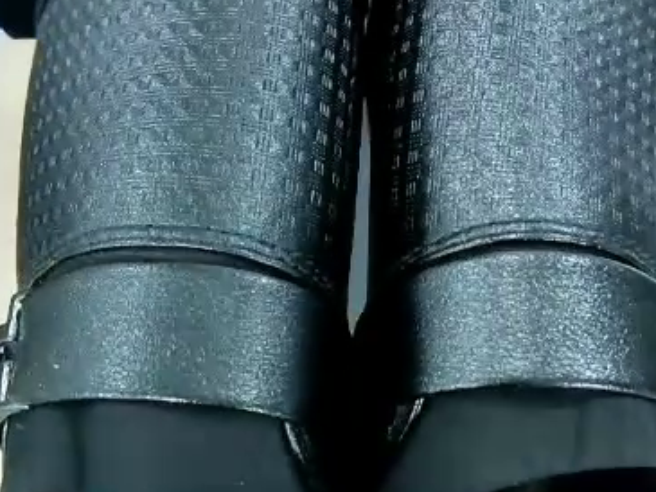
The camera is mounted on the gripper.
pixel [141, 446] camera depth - 9.1cm.
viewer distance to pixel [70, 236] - 10.5cm.
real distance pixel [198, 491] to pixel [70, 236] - 4.8cm.
